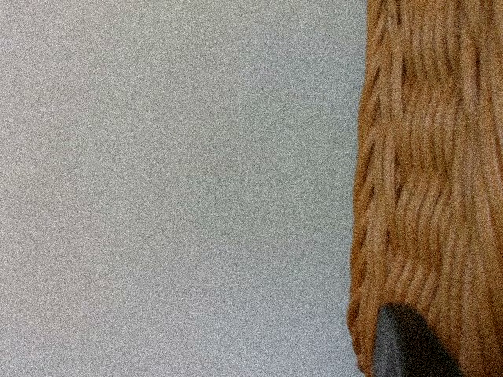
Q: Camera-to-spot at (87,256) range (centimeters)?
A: Somewhere near 24.7 cm.
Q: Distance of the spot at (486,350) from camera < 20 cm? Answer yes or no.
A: Yes.
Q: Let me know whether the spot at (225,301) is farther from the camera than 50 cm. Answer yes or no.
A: No.
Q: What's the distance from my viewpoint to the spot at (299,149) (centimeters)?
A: Maybe 30.6 cm.
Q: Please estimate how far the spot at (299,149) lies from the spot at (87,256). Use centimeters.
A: roughly 14.1 cm
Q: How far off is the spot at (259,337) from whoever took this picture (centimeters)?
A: Somewhere near 28.9 cm.
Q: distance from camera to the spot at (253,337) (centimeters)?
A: Somewhere near 28.7 cm.
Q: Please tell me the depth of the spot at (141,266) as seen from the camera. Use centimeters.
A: 25.9 cm or so.
